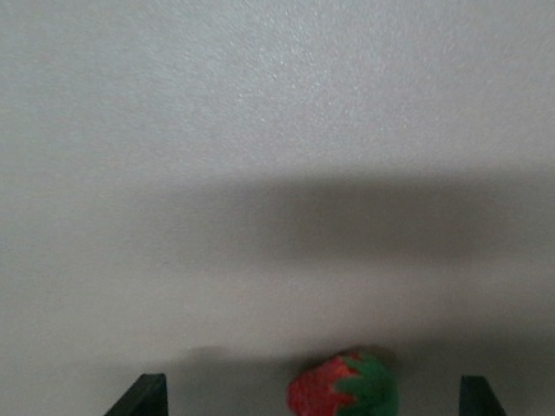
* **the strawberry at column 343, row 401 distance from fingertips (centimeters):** 1.6
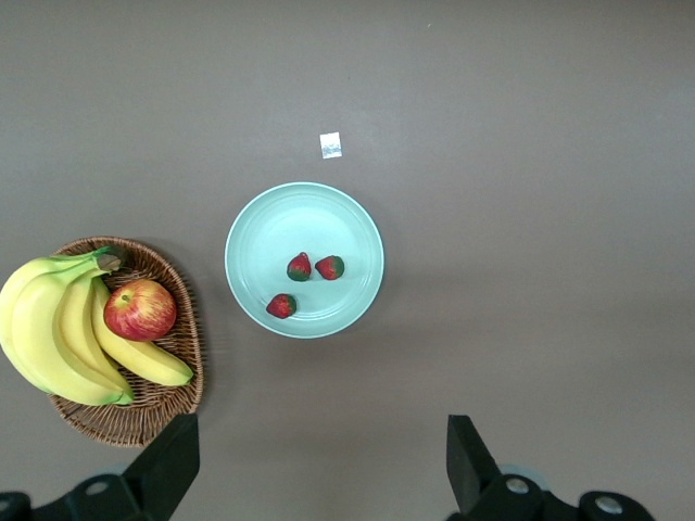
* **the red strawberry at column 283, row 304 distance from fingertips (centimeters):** 37.0
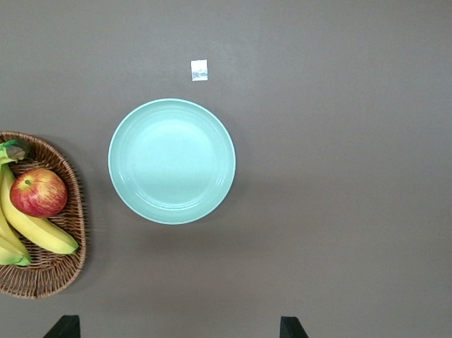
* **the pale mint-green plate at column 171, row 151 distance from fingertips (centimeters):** 40.2
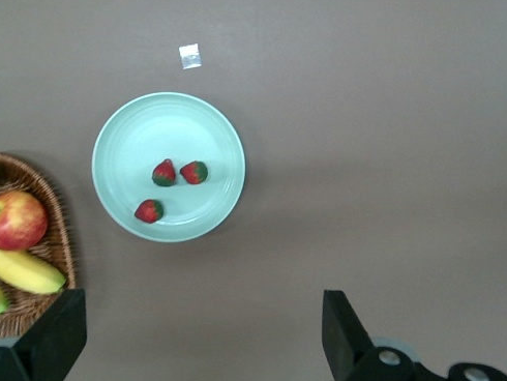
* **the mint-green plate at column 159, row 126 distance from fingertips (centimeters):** 38.8
